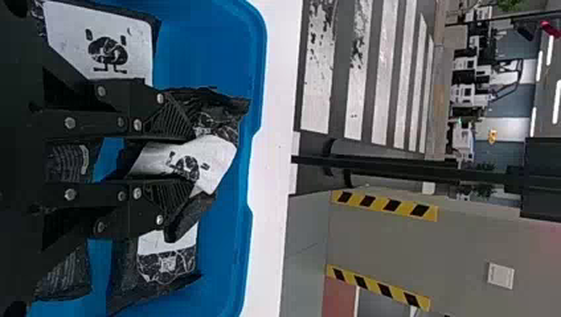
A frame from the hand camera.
Kindly provide the distance between the surface at (364, 128) and the surface at (225, 41). [feet] Just the number. Answer: 9.0
Give me the direct distance from the surface at (402, 198) to the surface at (318, 219). [feet] Just the number. Answer: 2.2
Which sits closer to the camera, the surface at (263, 136) or the surface at (318, 219), in this frame? Answer: surface at (263, 136)
Which one is more in the foreground, the surface at (364, 128) or the surface at (328, 189)? Answer: surface at (328, 189)
How much more distant from the viewpoint is the surface at (389, 69) than the surface at (225, 41), in feet? Just the number. Answer: 10.2
How far does the camera sit from the surface at (402, 198), in feet? Just the number. Answer: 7.3
If I drew a straight line from the surface at (263, 136) to the surface at (328, 189), how long would it be, in feet? Just the number. Answer: 6.4
